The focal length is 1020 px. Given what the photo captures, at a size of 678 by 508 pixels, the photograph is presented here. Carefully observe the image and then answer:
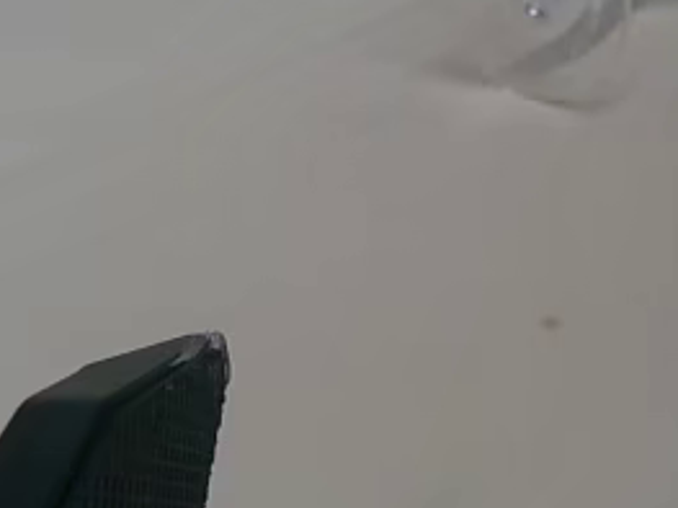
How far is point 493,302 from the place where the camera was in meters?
0.25

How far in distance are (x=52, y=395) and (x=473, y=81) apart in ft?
0.92

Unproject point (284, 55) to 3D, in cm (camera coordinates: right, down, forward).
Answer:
(-1.8, -7.1, 37.5)

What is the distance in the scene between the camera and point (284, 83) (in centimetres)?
35.8

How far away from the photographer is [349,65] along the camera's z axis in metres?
0.36

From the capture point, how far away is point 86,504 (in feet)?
0.23

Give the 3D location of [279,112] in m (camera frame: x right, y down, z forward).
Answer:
(-0.018, -0.046, 0.342)

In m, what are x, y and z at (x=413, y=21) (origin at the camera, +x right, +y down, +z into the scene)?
(0.029, -0.088, 0.387)

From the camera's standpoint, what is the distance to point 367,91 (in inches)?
13.67

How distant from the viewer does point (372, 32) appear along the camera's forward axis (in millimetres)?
384

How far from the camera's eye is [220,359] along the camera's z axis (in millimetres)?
104

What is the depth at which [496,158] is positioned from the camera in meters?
0.30

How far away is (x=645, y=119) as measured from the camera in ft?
1.03
